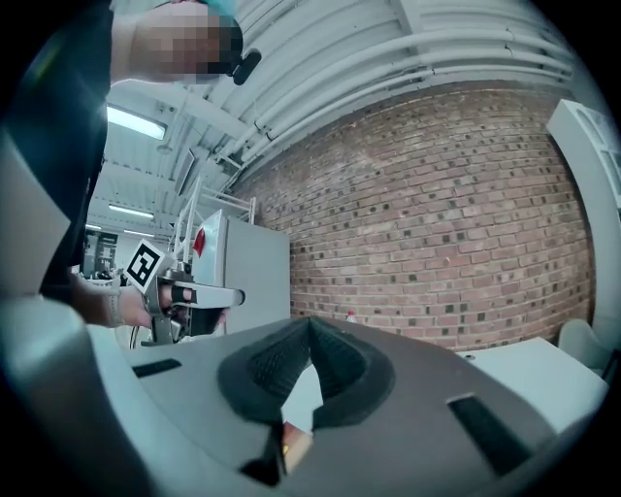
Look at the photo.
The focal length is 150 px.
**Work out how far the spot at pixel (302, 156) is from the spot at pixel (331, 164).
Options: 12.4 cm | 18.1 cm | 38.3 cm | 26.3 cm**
38.3 cm

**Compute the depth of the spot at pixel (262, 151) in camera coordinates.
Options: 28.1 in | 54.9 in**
54.9 in

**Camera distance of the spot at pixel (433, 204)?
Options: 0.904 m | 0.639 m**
0.639 m

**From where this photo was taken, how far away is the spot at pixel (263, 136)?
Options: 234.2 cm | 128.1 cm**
128.1 cm

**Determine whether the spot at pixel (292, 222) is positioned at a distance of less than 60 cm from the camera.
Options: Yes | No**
No

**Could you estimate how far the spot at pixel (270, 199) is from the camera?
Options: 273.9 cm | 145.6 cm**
145.6 cm

